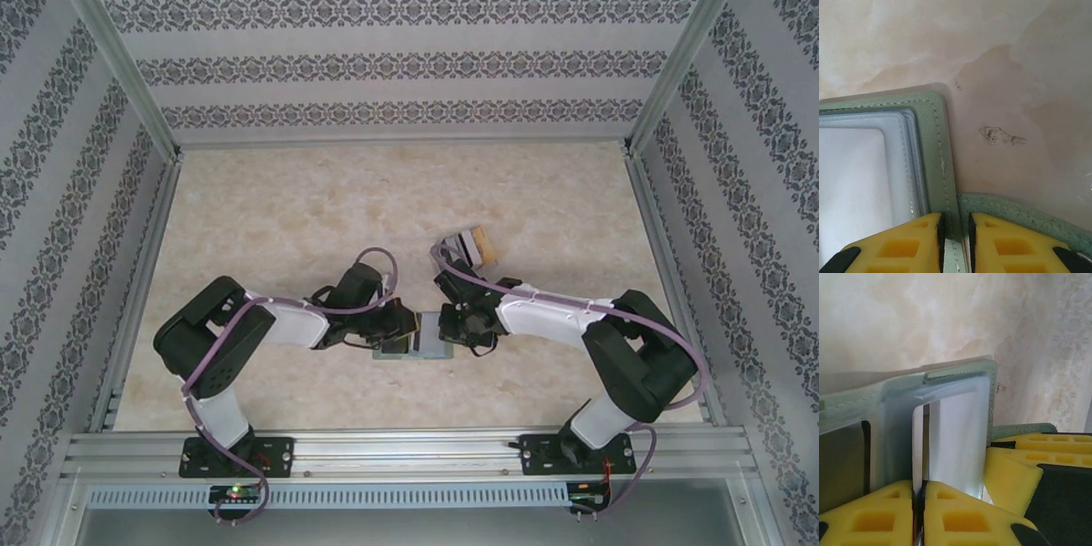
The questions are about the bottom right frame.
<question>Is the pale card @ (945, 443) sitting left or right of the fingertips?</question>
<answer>right</answer>
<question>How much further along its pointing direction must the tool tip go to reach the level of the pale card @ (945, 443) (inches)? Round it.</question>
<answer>1</answer>
